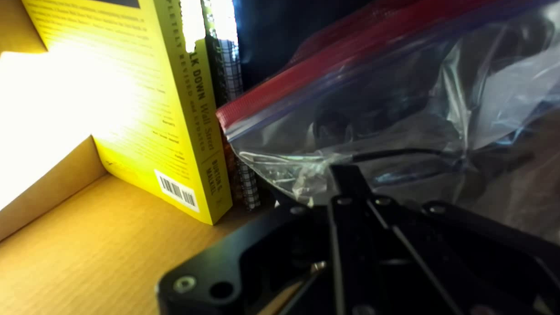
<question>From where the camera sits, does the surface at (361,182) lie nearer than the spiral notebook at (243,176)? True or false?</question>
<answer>true</answer>
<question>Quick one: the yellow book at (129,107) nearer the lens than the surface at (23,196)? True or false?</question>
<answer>true</answer>
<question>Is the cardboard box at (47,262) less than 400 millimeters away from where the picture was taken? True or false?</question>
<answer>true</answer>
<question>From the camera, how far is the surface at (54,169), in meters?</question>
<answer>0.331 meters</answer>
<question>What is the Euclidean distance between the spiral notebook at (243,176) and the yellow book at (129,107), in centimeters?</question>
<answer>10.6 centimeters</answer>
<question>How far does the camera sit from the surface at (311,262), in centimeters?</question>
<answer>12.4 centimeters</answer>
